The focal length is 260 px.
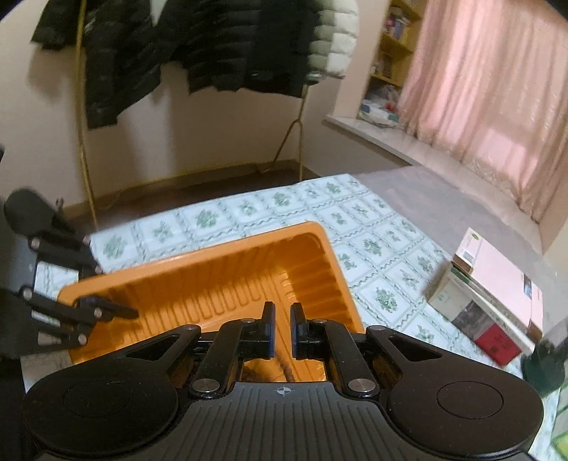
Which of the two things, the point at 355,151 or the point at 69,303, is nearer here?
the point at 69,303

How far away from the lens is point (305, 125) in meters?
1.582

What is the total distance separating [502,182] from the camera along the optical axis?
4.416 ft

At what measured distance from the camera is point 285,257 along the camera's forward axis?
0.284m

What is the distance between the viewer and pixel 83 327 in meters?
0.145

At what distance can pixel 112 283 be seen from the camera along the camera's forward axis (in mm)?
170

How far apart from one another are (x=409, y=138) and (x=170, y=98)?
5.176ft

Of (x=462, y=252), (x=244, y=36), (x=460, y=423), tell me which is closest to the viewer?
(x=460, y=423)

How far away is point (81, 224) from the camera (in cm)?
106.5

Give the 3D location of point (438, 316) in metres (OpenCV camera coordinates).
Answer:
(0.275, 0.128, 0.402)

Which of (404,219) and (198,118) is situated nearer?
(404,219)

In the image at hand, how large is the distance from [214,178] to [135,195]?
1.572 ft

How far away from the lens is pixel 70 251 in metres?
0.158

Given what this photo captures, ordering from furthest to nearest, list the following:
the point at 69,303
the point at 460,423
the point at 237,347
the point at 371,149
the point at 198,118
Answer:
the point at 371,149, the point at 198,118, the point at 69,303, the point at 237,347, the point at 460,423

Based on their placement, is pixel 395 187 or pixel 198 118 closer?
pixel 395 187

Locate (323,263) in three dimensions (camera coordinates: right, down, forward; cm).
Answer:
(4.1, 2.0, 26.8)

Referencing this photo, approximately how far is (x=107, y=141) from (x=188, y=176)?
0.513 m

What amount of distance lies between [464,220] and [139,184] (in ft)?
4.817

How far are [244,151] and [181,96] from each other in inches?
21.14

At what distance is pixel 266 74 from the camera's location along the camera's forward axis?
2.351ft

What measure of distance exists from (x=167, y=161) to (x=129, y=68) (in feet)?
2.233

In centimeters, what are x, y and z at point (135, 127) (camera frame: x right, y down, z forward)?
(-69.8, -55.0, 102.0)

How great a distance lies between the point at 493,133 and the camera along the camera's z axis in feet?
4.217
